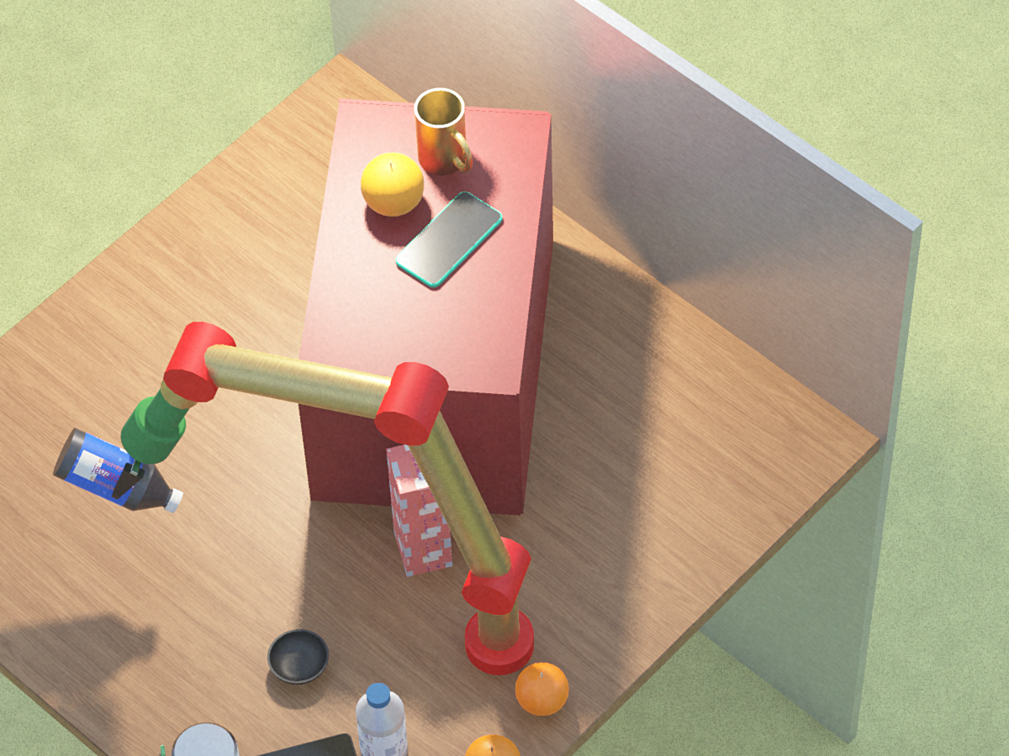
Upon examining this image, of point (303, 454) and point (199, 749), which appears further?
point (303, 454)

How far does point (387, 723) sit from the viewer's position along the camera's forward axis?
441.3 centimetres

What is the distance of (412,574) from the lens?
466.1cm

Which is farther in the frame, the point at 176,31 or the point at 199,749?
the point at 176,31

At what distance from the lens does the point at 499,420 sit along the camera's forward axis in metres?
4.52

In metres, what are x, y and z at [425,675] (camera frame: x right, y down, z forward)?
(-0.104, 0.390, 4.578)

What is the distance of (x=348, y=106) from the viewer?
4.74 metres

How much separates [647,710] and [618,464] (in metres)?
0.88

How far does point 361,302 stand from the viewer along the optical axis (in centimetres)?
455.6

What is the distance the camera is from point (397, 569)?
4.67 meters

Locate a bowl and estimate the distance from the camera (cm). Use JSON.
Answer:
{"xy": [298, 656], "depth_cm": 459.4}

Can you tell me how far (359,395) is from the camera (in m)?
4.18

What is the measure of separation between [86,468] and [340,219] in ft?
1.55

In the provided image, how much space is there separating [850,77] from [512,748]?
2.13 m

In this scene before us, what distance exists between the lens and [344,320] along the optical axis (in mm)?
4541

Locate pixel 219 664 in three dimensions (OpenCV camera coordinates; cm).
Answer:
(-37.3, 37.7, 459.4)

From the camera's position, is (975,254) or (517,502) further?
(975,254)

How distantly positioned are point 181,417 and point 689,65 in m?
0.80

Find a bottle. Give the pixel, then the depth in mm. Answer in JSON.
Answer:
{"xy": [105, 469], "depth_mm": 4517}
